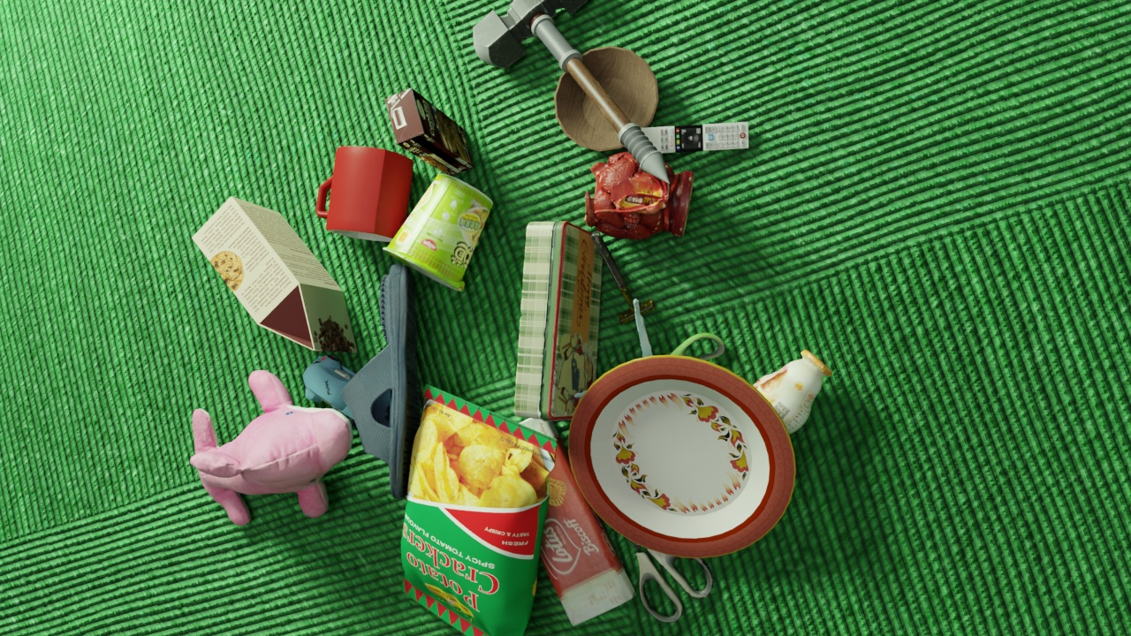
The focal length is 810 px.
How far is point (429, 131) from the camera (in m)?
0.879
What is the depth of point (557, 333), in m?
0.832
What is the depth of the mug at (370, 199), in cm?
94.9
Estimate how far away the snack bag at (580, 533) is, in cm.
88.5
